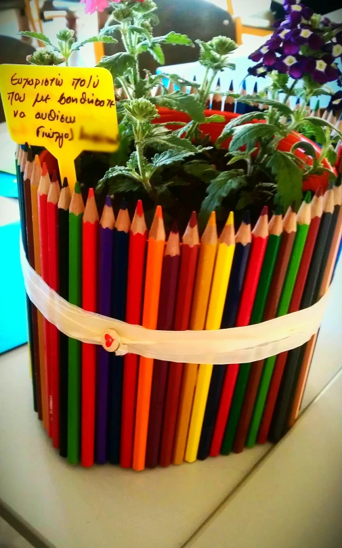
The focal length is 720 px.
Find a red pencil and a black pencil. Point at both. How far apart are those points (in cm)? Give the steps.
Red pencil: pixel (89, 306), depth ≈ 44.6 cm
Black pencil: pixel (64, 295), depth ≈ 45.6 cm
Gap across the image ≈ 1.8 cm
Depth gap = 45.6 - 44.6 = 1.0 cm
Distance = √(gap across the image² + depth gap²) = √(1.8² + 1.0²) = 2.1 cm
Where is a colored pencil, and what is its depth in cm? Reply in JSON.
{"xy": [74, 343], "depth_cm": 46.2}
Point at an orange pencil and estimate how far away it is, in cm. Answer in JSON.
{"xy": [148, 323], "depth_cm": 44.0}
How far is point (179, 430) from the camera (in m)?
0.492
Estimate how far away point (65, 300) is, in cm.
45.4
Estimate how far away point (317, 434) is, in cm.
53.9
